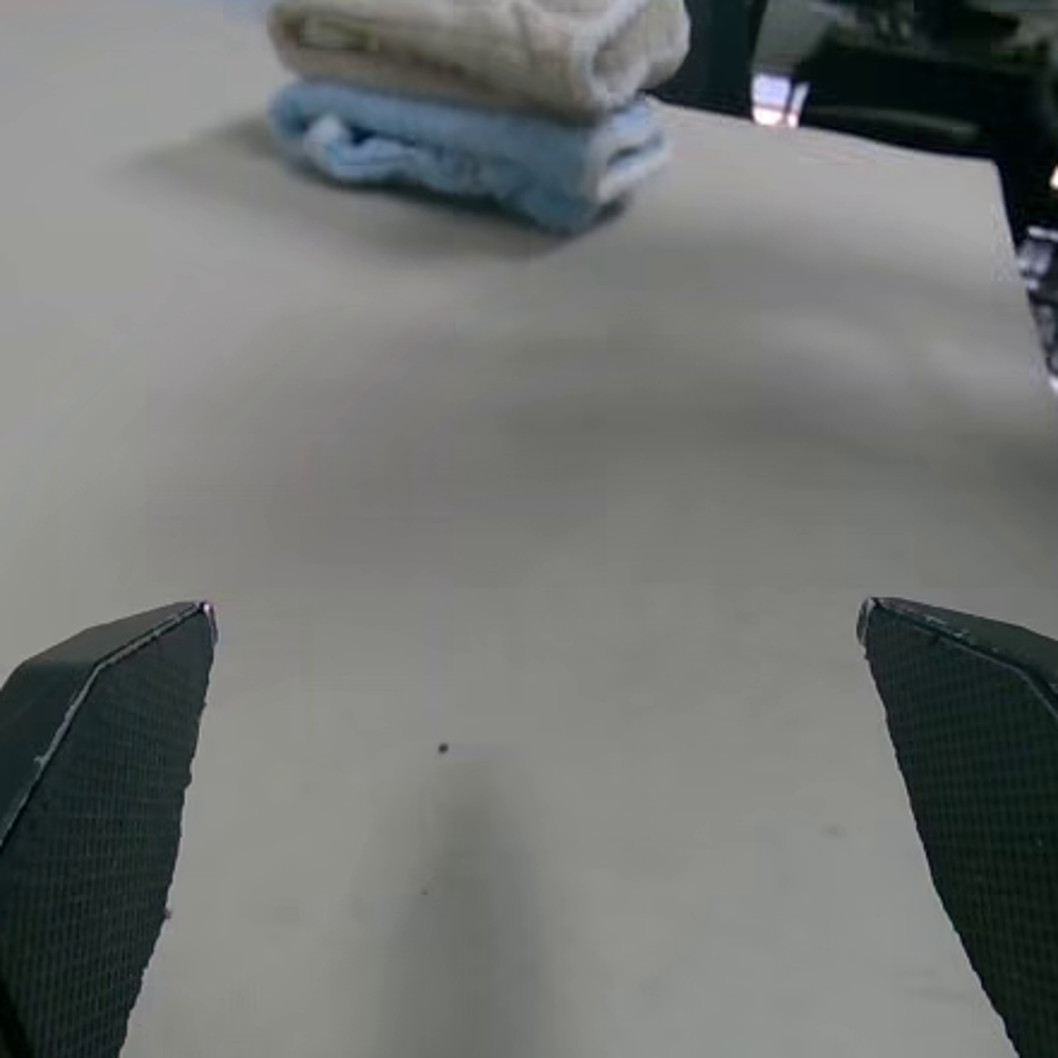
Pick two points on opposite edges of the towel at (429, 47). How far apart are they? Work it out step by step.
Actual size ~ 17.3 cm
Edges: (274, 47), (687, 47)
Apparent size = 687 - 274 = 413 px
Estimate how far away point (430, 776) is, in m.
0.16
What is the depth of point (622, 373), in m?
0.29
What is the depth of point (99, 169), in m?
0.39
